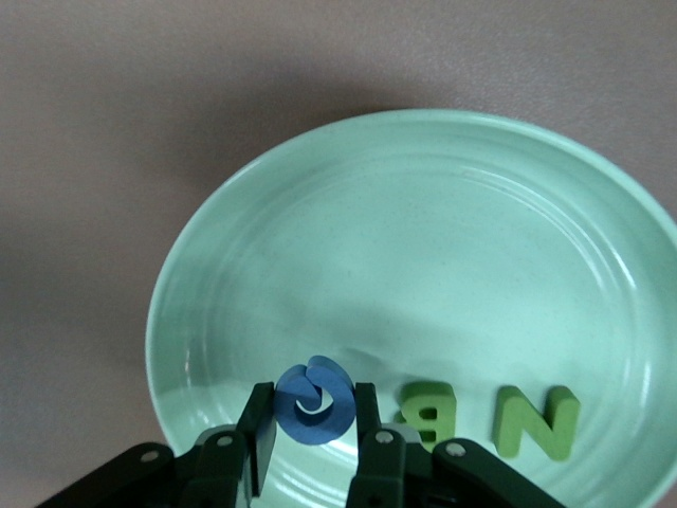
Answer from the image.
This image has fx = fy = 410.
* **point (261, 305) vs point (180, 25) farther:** Point (261, 305).
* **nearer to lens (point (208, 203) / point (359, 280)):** Point (208, 203).
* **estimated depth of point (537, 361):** 16 cm.
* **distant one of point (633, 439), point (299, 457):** Point (299, 457).
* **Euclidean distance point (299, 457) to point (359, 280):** 9 cm.
